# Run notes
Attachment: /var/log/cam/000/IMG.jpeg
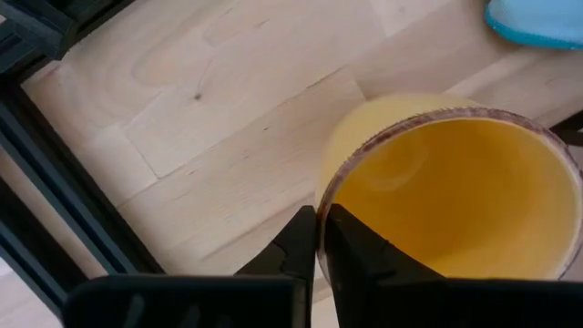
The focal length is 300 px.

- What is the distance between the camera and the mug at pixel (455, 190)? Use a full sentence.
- The range from the camera to the mug at pixel (455, 190) is 143 mm.
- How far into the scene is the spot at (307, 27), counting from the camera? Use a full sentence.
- Along the camera's viewing axis, the spot at (307, 27) is 170 mm out.
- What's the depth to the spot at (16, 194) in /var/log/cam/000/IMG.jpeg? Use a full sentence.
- The scene depth at the spot at (16, 194) in /var/log/cam/000/IMG.jpeg is 200 mm.
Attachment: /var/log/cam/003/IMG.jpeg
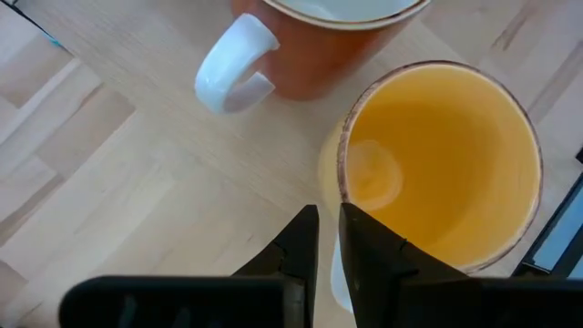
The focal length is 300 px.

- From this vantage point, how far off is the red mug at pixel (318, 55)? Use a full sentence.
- The scene depth at the red mug at pixel (318, 55) is 122 mm.
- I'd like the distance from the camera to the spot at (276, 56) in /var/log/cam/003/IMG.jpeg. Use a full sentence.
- The spot at (276, 56) in /var/log/cam/003/IMG.jpeg appears at a camera distance of 134 mm.
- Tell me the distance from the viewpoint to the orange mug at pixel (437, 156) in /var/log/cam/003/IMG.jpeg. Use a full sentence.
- Seen from the camera, the orange mug at pixel (437, 156) in /var/log/cam/003/IMG.jpeg lies at a depth of 172 mm.
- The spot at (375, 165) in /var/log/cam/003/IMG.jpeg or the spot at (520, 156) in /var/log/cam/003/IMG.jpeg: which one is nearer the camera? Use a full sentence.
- Comparing how far the spot at (375, 165) in /var/log/cam/003/IMG.jpeg and the spot at (520, 156) in /var/log/cam/003/IMG.jpeg are from the camera, the nearer is the spot at (520, 156) in /var/log/cam/003/IMG.jpeg.
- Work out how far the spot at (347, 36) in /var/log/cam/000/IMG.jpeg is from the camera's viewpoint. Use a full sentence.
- The picture puts the spot at (347, 36) in /var/log/cam/000/IMG.jpeg at a depth of 172 mm.
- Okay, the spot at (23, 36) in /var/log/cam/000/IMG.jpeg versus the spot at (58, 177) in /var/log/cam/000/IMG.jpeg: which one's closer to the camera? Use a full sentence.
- In the depth comparison of the spot at (23, 36) in /var/log/cam/000/IMG.jpeg and the spot at (58, 177) in /var/log/cam/000/IMG.jpeg, the closer one is the spot at (23, 36) in /var/log/cam/000/IMG.jpeg.
